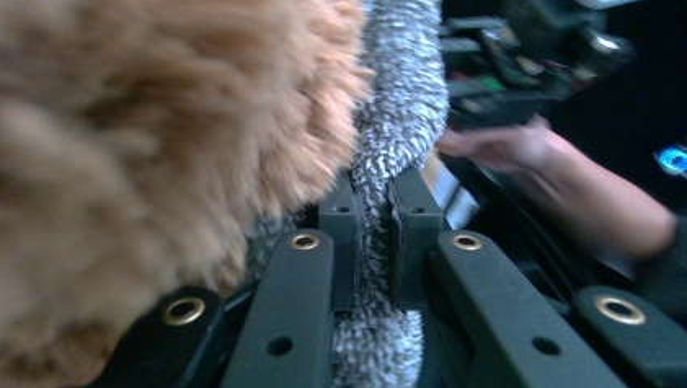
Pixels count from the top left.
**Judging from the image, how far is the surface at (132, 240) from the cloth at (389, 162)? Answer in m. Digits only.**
0.066

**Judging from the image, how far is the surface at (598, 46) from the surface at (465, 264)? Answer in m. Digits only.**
0.182

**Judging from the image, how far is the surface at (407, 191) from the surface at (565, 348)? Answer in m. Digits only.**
0.050

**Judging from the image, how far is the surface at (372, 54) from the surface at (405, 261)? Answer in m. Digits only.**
0.070

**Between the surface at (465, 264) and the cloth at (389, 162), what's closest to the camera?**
surface at (465, 264)

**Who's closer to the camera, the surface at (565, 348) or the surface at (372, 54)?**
surface at (565, 348)

